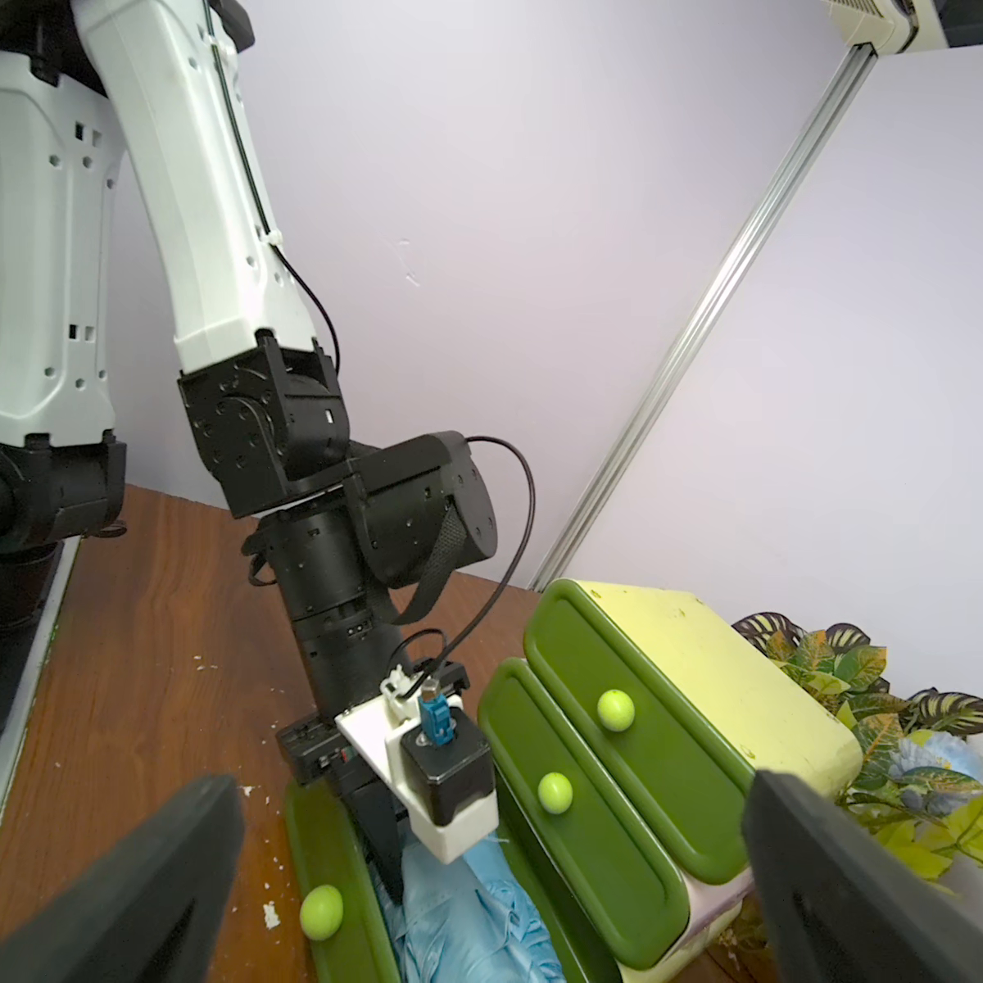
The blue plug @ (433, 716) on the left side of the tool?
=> yes
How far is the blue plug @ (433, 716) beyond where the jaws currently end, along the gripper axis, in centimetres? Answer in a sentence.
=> The forward offset of the blue plug @ (433, 716) from the gripper's fingertips along the gripper's axis is 11.2 centimetres.
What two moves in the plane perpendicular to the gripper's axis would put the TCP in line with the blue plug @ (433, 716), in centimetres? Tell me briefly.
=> Shift 1.7 centimetres to the left and 10.0 centimetres down.
